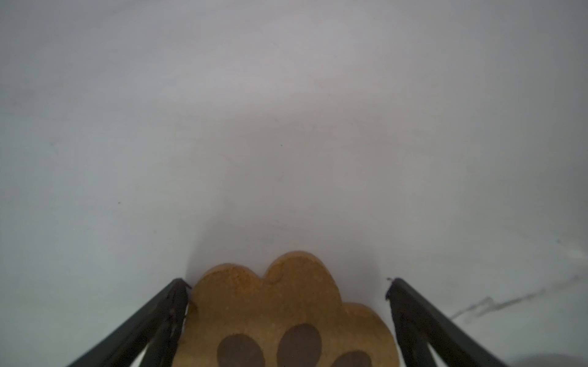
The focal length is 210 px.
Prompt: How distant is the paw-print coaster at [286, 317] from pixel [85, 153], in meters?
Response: 0.115 m.

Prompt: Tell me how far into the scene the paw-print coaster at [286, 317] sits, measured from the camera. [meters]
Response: 0.093 m.

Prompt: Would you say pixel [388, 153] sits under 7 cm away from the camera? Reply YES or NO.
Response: NO.

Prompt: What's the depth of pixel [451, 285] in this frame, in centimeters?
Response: 10.4 cm.

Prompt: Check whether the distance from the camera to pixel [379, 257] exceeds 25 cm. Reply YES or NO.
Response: NO.

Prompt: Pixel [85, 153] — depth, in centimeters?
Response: 9.4 cm.

